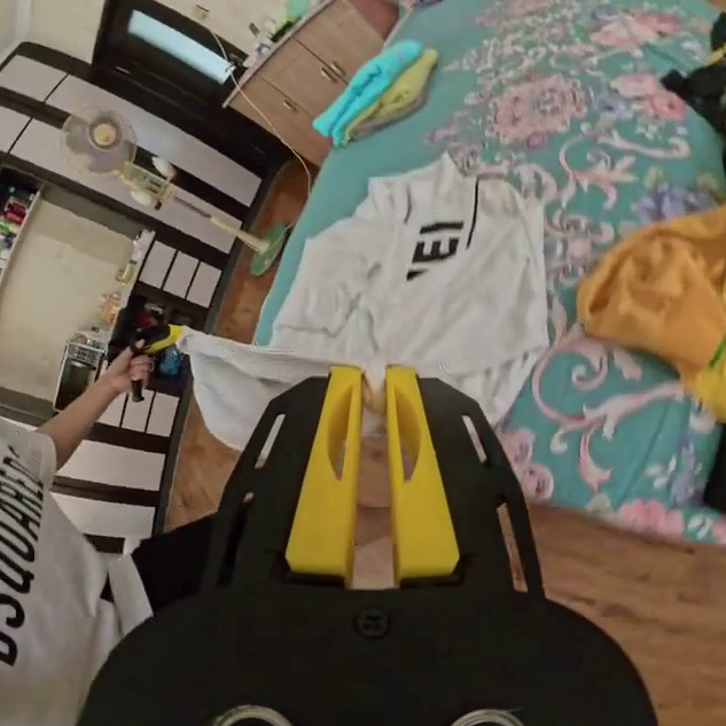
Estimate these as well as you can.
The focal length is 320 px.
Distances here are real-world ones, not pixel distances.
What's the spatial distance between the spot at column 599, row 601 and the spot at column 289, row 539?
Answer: 88.6 centimetres
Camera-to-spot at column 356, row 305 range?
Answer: 52.3 centimetres
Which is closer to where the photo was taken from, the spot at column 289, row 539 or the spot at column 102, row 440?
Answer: the spot at column 289, row 539
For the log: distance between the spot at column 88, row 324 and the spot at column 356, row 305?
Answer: 278.3 centimetres
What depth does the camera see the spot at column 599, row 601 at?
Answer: 49.7 centimetres
